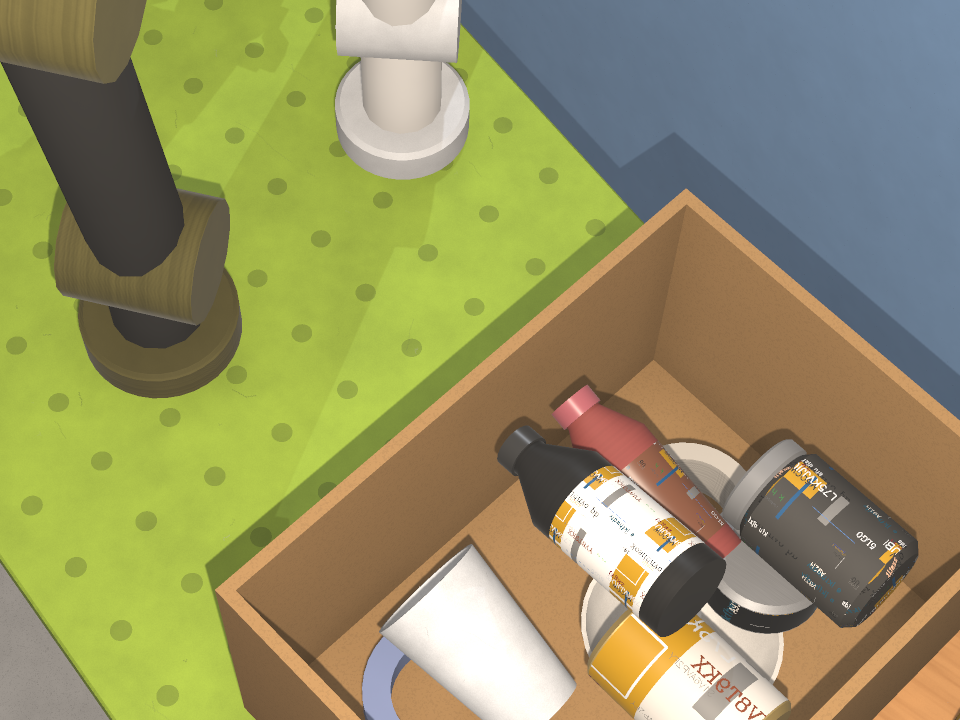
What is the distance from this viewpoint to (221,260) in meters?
1.443

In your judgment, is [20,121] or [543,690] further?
[20,121]

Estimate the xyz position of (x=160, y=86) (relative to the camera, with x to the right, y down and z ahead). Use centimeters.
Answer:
(-25.2, -21.5, 162.3)

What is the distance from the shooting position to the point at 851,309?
79.16 inches

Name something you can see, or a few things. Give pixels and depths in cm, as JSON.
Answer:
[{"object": "jar", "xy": [820, 533], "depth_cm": 127.1}, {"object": "cup", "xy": [479, 643], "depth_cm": 130.0}]

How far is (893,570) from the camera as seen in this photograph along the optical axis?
126.1 cm

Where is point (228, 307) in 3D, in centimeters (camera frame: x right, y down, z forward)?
(-18.2, -3.8, 149.4)

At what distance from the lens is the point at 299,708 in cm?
123.5

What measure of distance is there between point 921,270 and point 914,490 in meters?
0.556

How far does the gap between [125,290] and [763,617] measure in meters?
0.475

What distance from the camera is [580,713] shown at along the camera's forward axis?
139.1 cm

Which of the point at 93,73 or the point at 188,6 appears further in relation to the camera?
the point at 188,6

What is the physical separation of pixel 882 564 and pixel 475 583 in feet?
0.834

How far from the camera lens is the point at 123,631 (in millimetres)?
1415

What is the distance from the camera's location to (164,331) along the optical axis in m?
1.456

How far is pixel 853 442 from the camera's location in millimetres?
1362

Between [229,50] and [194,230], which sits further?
[229,50]

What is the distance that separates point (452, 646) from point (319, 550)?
0.368 feet
